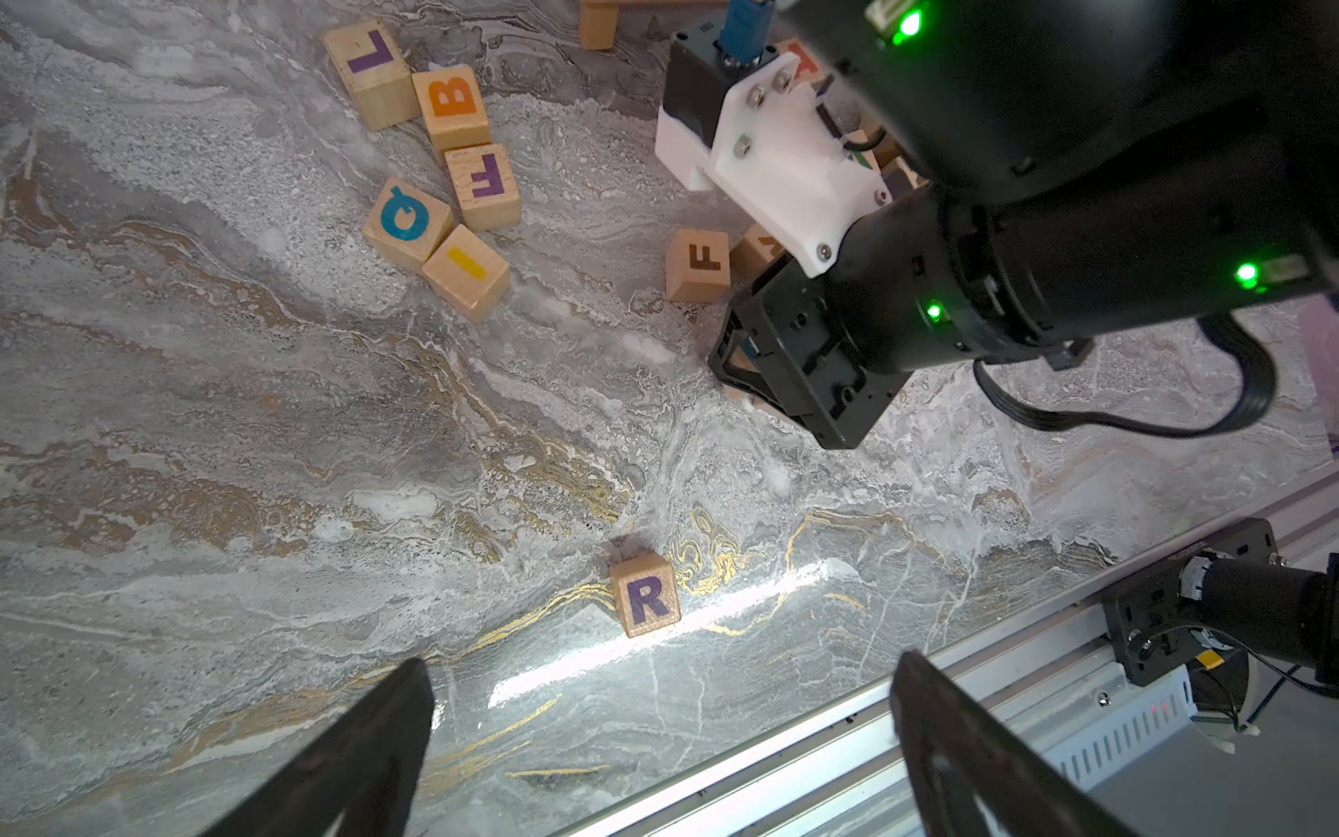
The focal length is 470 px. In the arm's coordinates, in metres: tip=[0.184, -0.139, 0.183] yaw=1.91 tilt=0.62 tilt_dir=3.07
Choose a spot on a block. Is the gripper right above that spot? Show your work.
Block: at (365, 54)
Spot straight below the gripper: (577, 539)
Error right in the image ≈ -0.107 m
Error up in the image ≈ 0.222 m
Image right, in the arm's axes = (cos(yaw), sin(yaw)) = (cos(1.91), sin(1.91)) = (-0.333, 0.943)
Image up, in the arm's axes = (-sin(yaw), cos(yaw)) = (-0.943, -0.333)
Move = error right · image right + error up · image up = -0.107 · (-0.333, 0.943) + 0.222 · (-0.943, -0.333) = (-0.174, -0.175) m
Target = tip + move = (0.184, -0.139) + (-0.174, -0.175) = (0.010, -0.314) m
Distance to move = √((-0.174)² + (-0.175)²) = 0.247 m
Lined up (within 0.02 m)? 0.247 ≥ 0.02, so no
